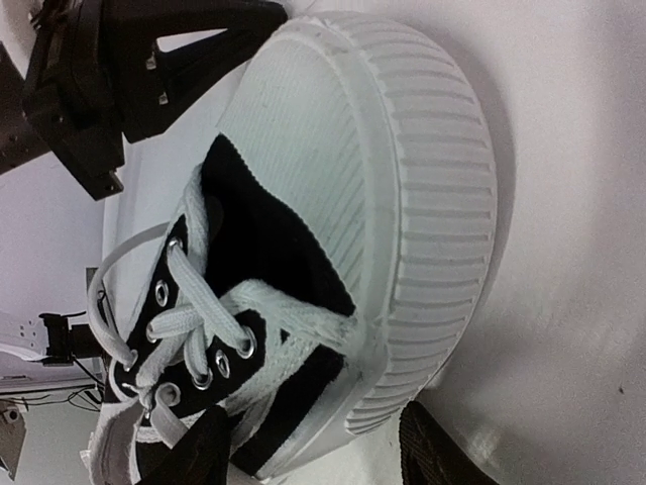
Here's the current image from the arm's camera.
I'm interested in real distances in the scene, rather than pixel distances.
Operator: Let me check the distance from the spot at pixel (521, 438) to the spot at pixel (23, 270). Reply in plain English.
Robot: The actual distance between the spot at pixel (521, 438) and the spot at pixel (23, 270) is close to 33.1 inches.
Operator: what is distance of the spot at pixel (521, 438) to the camera
Reply in plain English.
Robot: The camera sees the spot at pixel (521, 438) at a depth of 2.7 inches.
Operator: Find the depth of the spot at pixel (490, 217). Reply in plain English.
Robot: The camera sees the spot at pixel (490, 217) at a depth of 2.8 inches.
Operator: Work out how far the spot at pixel (378, 178) is from the camera's viewpoint. Reply in plain English.
Robot: In this image, the depth of the spot at pixel (378, 178) is roughly 2.6 inches.
Operator: Range to the spot at pixel (23, 270)? Reply in plain English.
Robot: The photo places the spot at pixel (23, 270) at a depth of 22.2 inches.
Operator: Find the depth of the spot at pixel (150, 38). Reply in plain English.
Robot: Looking through the camera, the spot at pixel (150, 38) is about 4.3 inches away.
